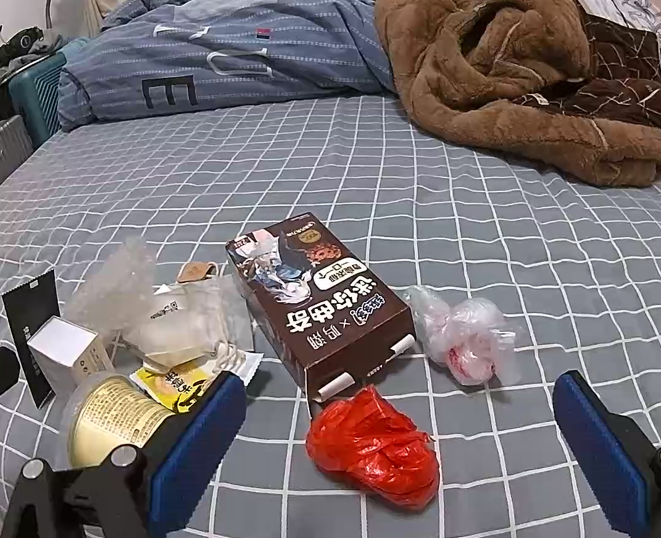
Compute the depth of the spot at (610, 216) in camera coordinates.

39.7 cm.

From the camera's point of view, which is nearer: the spot at (644, 68) or the spot at (459, 351)?

The spot at (459, 351).

If I'm looking through this camera, how far away is the spot at (184, 9)?

82.9 cm.

Please tell me whether the spot at (169, 299) or the spot at (400, 419) is farther from the camera.

The spot at (169, 299).

distance camera the spot at (614, 217)

39.3 cm.

How far is the spot at (169, 299) located from the spot at (614, 217)?

52.4 cm.

How far apart are the spot at (459, 351) and the spot at (610, 216) in real space, point to point?

33.2 cm.

